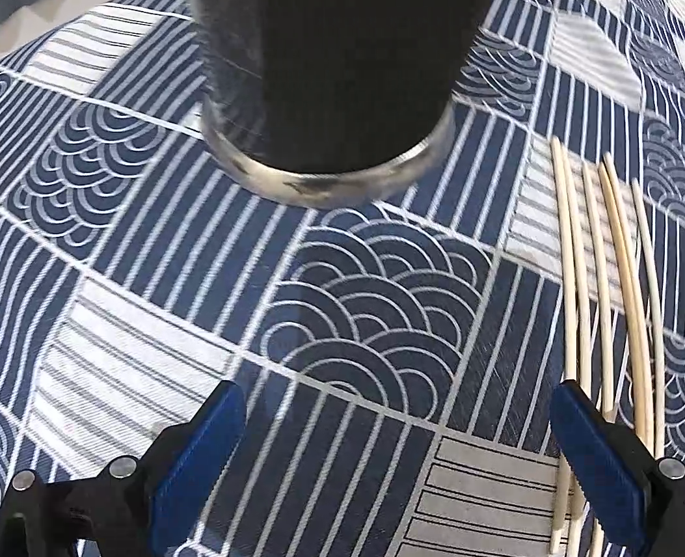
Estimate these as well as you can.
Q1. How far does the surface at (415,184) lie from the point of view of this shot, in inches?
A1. 6.3

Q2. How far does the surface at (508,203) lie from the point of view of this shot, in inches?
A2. 6.3

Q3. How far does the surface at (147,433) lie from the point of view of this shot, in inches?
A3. 4.8

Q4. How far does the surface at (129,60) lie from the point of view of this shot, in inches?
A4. 6.9

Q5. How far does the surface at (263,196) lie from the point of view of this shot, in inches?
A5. 6.0

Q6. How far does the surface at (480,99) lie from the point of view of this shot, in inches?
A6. 7.1

